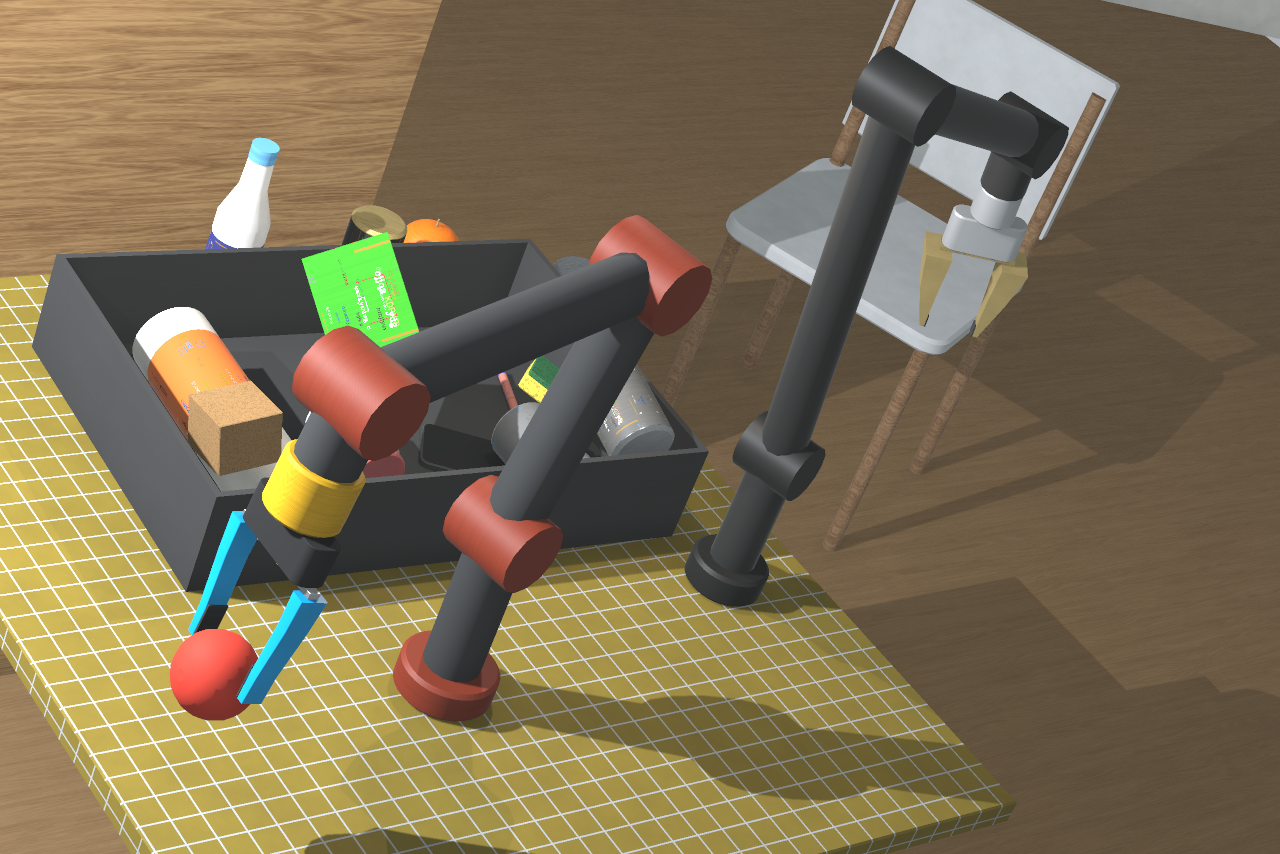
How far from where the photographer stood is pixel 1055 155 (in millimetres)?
3017

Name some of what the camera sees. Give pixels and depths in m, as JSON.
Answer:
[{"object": "box", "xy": [234, 428], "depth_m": 2.720}]

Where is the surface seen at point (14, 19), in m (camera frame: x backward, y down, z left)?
(-3.199, -0.467, 0.717)

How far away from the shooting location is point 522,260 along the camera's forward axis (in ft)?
10.708

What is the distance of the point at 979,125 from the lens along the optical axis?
277.8 cm

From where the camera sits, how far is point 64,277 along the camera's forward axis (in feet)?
9.478

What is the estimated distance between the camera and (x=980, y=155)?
16.078ft

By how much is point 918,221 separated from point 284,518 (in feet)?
9.240

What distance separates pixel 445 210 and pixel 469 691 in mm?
2773

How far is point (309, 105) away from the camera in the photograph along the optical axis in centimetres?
354.6

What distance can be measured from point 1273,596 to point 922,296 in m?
2.331

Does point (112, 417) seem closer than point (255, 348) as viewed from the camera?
Yes

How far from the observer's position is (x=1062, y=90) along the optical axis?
4784 mm

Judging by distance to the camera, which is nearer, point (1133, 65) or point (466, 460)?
point (466, 460)

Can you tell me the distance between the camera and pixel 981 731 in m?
4.586

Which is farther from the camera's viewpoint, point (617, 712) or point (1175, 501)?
point (1175, 501)

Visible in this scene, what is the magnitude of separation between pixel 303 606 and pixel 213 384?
2.013 feet

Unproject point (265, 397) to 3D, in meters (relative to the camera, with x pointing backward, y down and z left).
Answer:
(-2.767, -0.029, 0.371)
